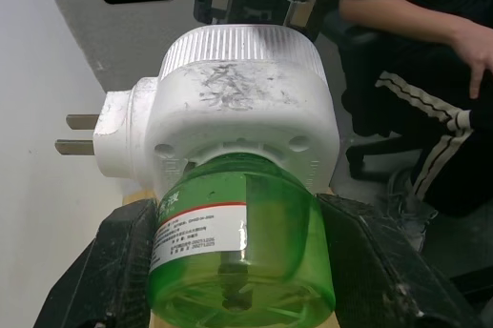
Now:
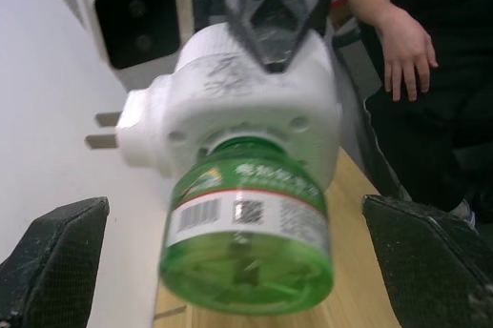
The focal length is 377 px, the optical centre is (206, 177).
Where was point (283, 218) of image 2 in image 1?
moved
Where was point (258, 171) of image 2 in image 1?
moved
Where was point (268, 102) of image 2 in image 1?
moved
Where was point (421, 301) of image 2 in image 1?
on the gripper
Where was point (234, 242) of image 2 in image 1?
moved
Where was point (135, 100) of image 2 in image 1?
moved
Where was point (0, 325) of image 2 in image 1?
on the gripper
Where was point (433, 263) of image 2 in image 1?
on the gripper
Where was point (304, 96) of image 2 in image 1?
moved
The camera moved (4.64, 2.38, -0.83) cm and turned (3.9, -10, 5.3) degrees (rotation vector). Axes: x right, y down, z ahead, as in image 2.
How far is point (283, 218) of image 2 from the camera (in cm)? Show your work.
Match in image 1: it moved, so can't triangulate
Depth by eye ≈ 7.9 cm
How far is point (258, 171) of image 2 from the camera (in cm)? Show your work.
Match in image 1: it moved, so can't triangulate
Depth by eye ≈ 8.4 cm
